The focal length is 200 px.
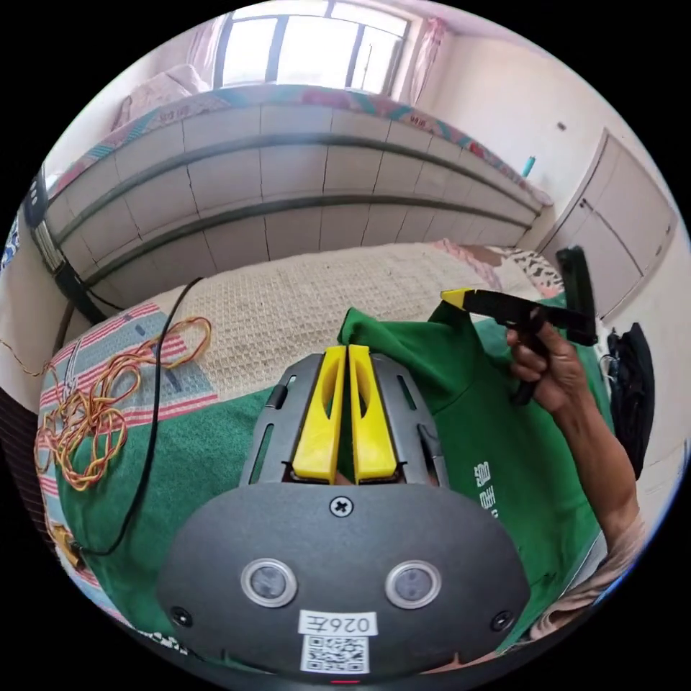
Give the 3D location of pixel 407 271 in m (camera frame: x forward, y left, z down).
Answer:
(0.355, -0.112, -0.148)

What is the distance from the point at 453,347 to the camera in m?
0.229

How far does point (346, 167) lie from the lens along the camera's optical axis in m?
0.569

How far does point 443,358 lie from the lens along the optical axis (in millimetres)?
221

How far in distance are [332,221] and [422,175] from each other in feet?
1.614

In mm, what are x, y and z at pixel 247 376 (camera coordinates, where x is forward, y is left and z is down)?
(214, 113, 30)

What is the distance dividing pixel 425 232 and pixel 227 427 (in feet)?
4.135

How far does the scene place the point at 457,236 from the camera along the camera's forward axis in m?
1.137

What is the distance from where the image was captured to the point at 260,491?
1.87 inches

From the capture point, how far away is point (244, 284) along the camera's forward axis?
0.924 ft

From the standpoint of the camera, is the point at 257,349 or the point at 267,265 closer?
the point at 257,349

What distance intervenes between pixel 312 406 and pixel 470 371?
0.224 meters

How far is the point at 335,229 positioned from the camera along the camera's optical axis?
0.787 meters

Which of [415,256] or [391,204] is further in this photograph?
[391,204]

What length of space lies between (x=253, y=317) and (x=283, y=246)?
64.2 centimetres

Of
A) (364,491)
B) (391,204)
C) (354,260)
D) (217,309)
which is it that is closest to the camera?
(364,491)

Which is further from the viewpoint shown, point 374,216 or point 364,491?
point 374,216

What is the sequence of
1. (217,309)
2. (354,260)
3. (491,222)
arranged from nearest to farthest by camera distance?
1. (217,309)
2. (354,260)
3. (491,222)

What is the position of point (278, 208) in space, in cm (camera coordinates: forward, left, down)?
(60.4, 25.1, -51.4)

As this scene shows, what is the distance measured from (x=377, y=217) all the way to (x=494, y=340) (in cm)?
80.4

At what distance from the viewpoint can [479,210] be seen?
3.284ft

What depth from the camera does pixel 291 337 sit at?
0.247 metres

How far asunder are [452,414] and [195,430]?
0.911 feet
